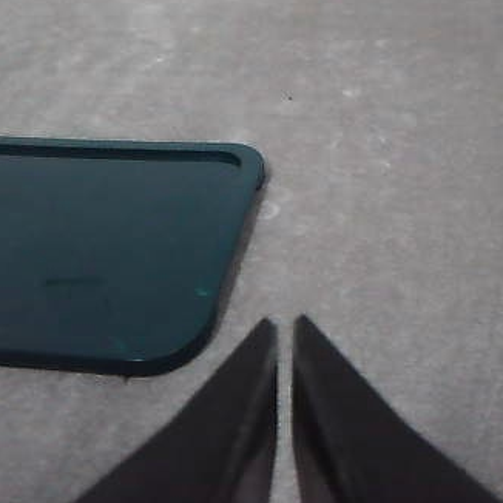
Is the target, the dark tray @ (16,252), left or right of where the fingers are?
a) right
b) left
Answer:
b) left
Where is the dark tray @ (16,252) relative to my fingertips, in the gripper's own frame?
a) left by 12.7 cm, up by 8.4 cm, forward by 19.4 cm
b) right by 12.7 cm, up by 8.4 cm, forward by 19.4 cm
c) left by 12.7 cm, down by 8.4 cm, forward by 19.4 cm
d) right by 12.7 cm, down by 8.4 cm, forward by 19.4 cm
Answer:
c) left by 12.7 cm, down by 8.4 cm, forward by 19.4 cm
